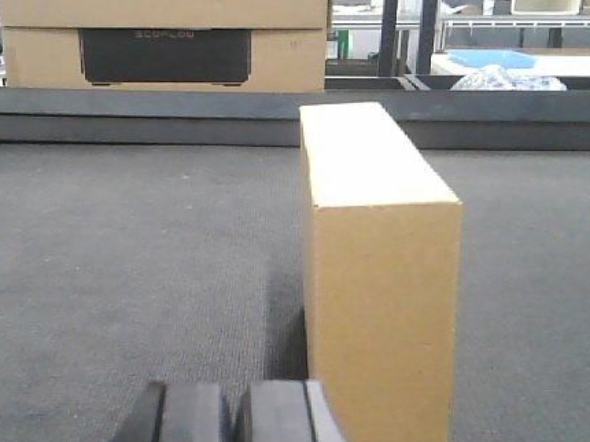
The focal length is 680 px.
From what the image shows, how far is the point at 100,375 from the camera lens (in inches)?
16.21

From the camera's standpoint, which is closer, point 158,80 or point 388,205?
point 388,205

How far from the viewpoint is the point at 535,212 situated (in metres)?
0.74

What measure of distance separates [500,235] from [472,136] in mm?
345

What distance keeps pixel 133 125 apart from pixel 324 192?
29.57 inches

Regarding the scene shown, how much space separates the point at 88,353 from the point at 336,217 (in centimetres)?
24.9

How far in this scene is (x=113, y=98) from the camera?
951 millimetres

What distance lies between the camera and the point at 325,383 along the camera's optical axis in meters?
0.28

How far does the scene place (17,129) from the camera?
968 mm

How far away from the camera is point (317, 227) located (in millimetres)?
259

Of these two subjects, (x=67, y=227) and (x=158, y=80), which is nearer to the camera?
(x=67, y=227)

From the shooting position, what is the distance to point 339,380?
0.28m

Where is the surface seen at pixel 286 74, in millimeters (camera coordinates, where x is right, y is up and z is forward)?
(-12, 211, 989)

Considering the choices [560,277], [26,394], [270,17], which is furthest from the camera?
[270,17]

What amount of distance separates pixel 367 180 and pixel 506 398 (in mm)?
197

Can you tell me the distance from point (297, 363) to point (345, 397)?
151 millimetres

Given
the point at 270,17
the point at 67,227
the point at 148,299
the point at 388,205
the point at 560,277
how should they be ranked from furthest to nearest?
the point at 270,17 → the point at 67,227 → the point at 560,277 → the point at 148,299 → the point at 388,205

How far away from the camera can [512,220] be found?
71.6 cm

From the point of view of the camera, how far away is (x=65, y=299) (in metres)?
0.51

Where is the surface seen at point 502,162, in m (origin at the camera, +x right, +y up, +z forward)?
(0.271, 0.076, 0.932)

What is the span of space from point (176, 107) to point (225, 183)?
0.21 metres

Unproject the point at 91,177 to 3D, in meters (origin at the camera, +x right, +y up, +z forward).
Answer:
(-0.250, 0.054, 0.821)

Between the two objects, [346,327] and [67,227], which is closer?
[346,327]
